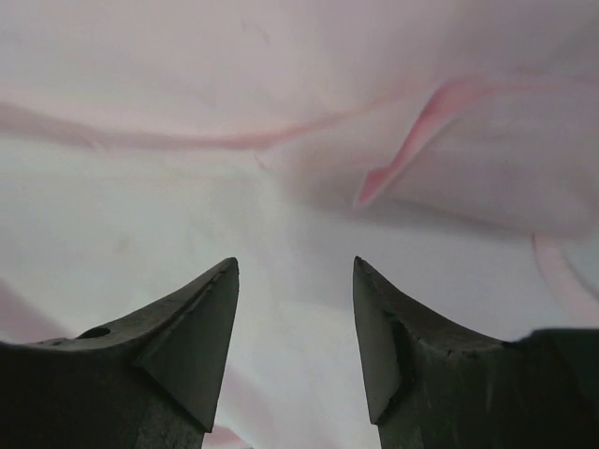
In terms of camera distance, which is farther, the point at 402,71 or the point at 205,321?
the point at 402,71

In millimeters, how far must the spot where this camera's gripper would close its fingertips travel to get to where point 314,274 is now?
60

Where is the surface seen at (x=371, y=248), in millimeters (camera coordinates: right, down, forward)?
(34, 14, 196)

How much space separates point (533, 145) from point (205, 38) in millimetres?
153

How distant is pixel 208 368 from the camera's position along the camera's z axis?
0.105m

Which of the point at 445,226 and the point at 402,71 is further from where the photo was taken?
the point at 445,226

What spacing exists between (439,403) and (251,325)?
0.186 meters

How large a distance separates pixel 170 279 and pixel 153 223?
0.124ft

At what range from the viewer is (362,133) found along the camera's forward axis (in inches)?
6.68

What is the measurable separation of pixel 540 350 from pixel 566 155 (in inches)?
6.57

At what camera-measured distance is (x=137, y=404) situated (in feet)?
0.207

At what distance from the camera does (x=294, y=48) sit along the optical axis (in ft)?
0.515

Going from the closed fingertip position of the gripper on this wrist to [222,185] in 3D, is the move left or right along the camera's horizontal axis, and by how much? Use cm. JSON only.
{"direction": "left", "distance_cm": 3.8}

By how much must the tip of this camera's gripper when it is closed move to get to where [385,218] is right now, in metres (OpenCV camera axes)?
(0.045, -0.021, 0.038)

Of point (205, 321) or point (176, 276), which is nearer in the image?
point (205, 321)

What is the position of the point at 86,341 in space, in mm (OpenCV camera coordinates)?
(-41, 22, 67)

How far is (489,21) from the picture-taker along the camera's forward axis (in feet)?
0.474

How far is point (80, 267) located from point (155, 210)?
0.071 meters

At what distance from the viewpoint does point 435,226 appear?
0.186 m

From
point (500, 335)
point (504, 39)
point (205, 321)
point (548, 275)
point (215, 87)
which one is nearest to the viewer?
point (205, 321)

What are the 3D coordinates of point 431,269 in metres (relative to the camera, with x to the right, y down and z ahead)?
(0.067, 0.025, 0.197)

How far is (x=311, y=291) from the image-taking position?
213mm

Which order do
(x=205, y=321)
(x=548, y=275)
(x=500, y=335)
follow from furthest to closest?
(x=500, y=335) > (x=548, y=275) > (x=205, y=321)

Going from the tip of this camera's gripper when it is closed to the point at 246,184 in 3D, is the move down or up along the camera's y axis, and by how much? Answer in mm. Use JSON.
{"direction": "up", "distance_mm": 38}

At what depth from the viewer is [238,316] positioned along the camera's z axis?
22.8 cm

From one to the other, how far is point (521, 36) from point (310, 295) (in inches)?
6.27

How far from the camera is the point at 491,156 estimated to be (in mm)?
168
